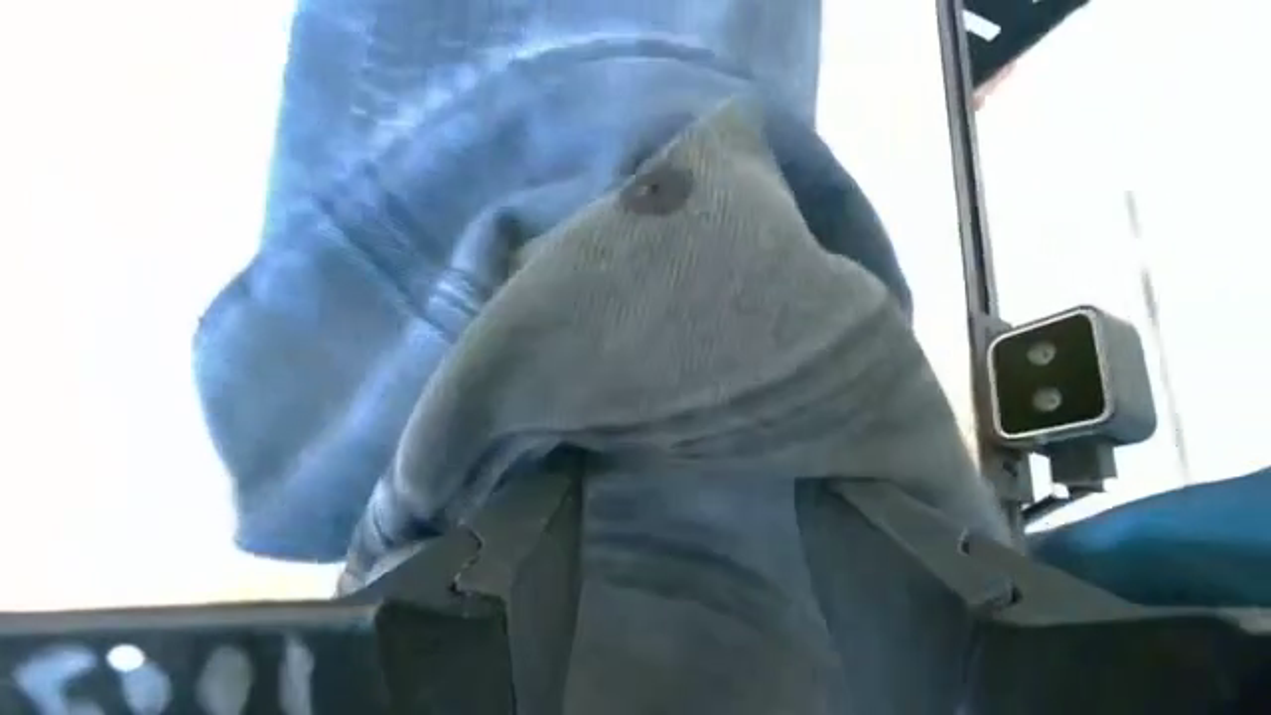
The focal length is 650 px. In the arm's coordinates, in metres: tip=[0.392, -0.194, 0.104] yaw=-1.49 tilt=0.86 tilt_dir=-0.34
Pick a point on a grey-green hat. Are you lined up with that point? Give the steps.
Grey-green hat: pixel (686, 574)
Where the gripper would land if it went straight down: (700, 475)
Offset right in the image ≈ 0.001 m
Offset up in the image ≈ -0.016 m
Image right, in the arm's axes = (cos(yaw), sin(yaw)) = (cos(-1.49), sin(-1.49)) = (0.081, -0.997)
Image up, in the arm's axes = (-sin(yaw), cos(yaw)) = (0.997, 0.081)
Move = offset right · image right + offset up · image up = 0.001 · (0.081, -0.997) + (-0.016) · (0.997, 0.081) = (-0.016, -0.002) m
New position = tip + move = (0.392, -0.194) + (-0.016, -0.002) = (0.376, -0.196) m
Distance to move = √((-0.016)² + (-0.002)²) = 0.016 m
Lined up (within 0.02 m)? 0.016 < 0.02, so yes
